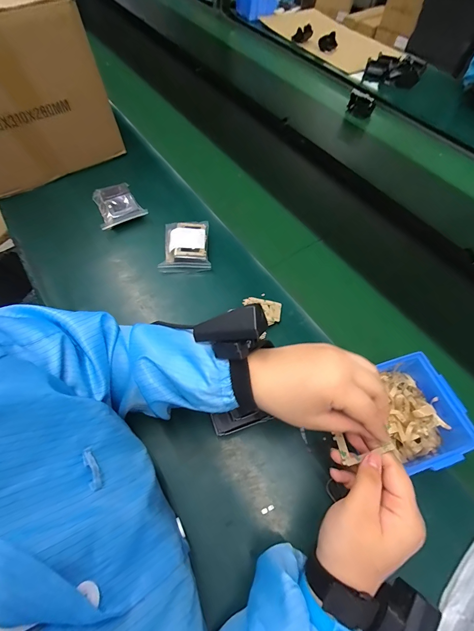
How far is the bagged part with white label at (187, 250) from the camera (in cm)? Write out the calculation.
Edge pixels: (157, 267), (211, 267)
Physical size: about 9.8 cm
Size in pixels = 211 - 157 = 54 px
Focal length: about 300 px
Depth = focal length * physical size / size in pixels = 300 * 9.8 / 54 = 54.4 cm
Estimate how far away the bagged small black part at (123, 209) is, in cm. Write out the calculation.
Edge pixels: (101, 228), (147, 210)
Physical size: about 10.0 cm
Size in pixels = sqrt((147 - 101)^2 + (228 - 210)^2) = 49 px
Depth = focal length * physical size / size in pixels = 300 * 10.0 / 49 = 61.2 cm
